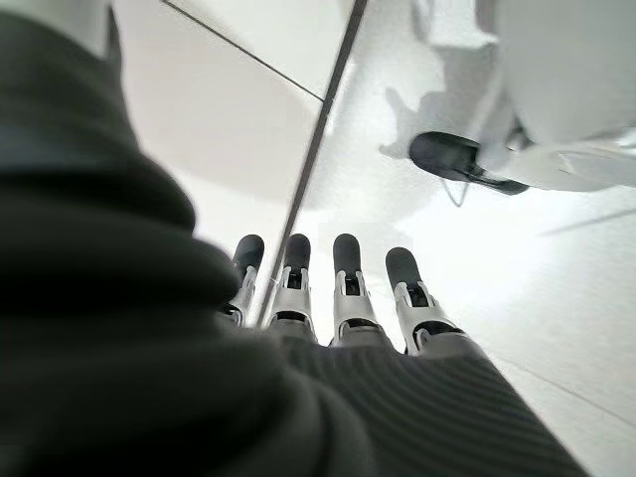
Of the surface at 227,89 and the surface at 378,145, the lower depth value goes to the surface at 227,89.
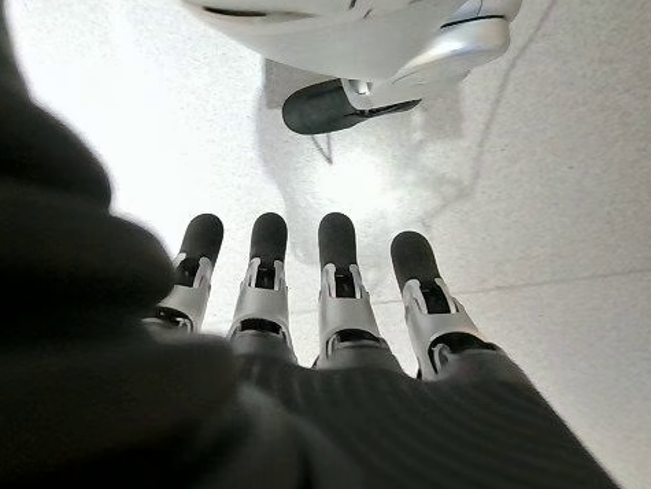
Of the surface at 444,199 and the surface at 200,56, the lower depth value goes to the surface at 200,56.
